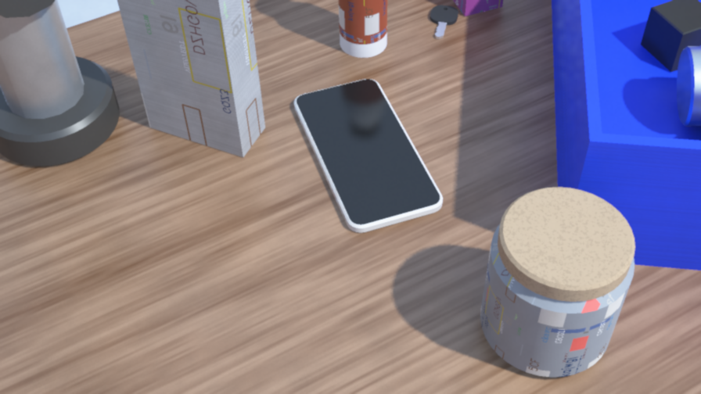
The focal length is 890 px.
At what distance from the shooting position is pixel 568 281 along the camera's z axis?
20.21 inches

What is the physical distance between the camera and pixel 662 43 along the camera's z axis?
775mm

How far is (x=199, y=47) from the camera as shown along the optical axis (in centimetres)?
65.0

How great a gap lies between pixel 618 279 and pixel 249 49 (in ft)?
1.06

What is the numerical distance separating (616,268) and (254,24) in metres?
0.46

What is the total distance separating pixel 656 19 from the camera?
30.42 inches

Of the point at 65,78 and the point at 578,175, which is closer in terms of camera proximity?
the point at 578,175

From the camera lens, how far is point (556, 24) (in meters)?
0.80

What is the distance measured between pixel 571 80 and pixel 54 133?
0.40m

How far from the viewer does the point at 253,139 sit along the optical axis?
0.73 m

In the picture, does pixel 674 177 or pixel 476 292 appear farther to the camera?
pixel 476 292

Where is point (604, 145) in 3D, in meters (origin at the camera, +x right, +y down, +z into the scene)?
(0.160, -0.032, 0.561)

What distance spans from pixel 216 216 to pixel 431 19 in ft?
0.98

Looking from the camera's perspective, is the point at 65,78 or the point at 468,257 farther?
the point at 65,78

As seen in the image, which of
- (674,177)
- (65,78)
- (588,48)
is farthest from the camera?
(65,78)

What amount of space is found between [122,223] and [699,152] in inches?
16.32

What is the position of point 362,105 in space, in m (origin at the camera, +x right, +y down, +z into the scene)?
(0.010, -0.077, 0.750)

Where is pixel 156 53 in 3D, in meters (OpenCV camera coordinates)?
(-0.148, -0.109, 0.677)

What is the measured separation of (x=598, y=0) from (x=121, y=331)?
0.54 meters

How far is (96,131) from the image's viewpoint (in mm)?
720

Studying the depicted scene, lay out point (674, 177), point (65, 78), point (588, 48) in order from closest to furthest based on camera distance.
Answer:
point (674, 177) < point (588, 48) < point (65, 78)

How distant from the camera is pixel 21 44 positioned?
655 mm

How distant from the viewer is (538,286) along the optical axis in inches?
20.40
